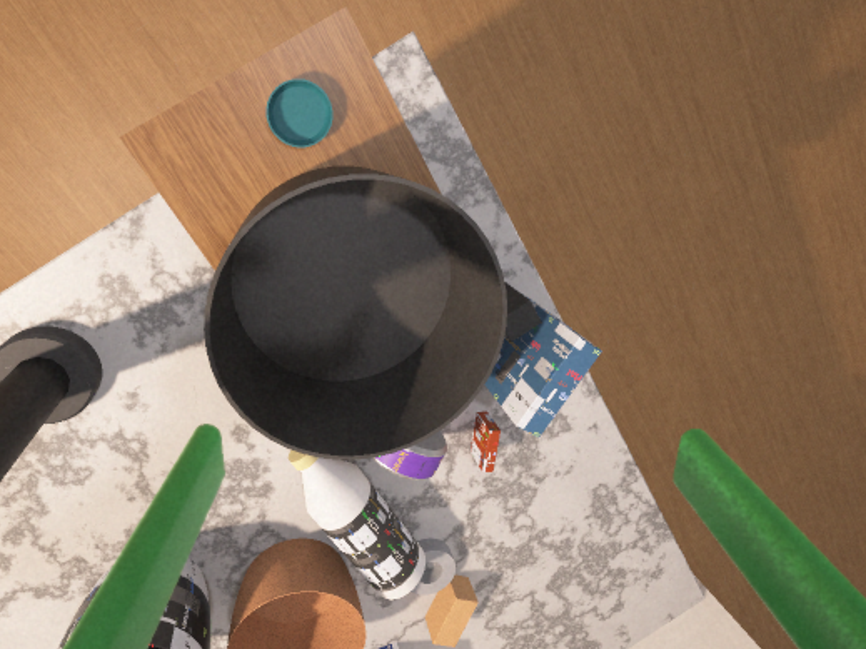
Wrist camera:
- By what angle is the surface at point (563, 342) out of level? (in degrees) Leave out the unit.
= 89
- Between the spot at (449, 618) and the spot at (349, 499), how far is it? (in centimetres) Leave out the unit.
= 23.8
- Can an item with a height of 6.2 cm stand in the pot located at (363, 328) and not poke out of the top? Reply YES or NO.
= YES
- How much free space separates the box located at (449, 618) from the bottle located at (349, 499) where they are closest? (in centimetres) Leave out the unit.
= 7.8
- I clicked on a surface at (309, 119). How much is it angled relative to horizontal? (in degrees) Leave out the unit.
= 0
